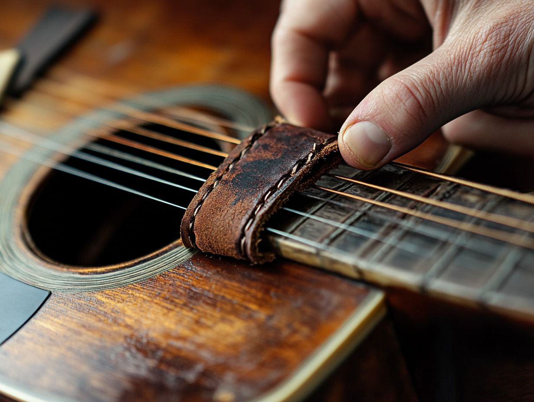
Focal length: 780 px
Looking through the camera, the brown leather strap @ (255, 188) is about 32.8 centimetres away.
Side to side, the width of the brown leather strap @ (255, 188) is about 3.1 centimetres.
